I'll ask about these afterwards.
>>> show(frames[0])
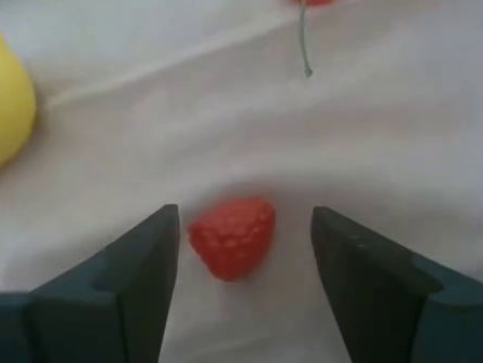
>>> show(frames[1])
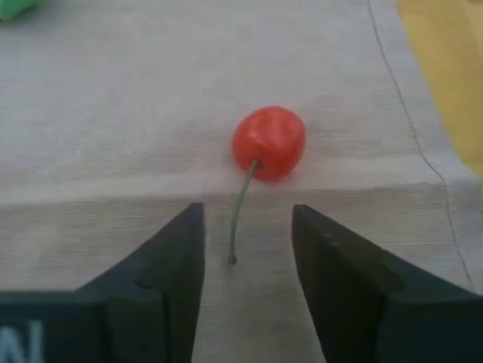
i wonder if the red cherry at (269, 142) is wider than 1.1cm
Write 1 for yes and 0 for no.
1
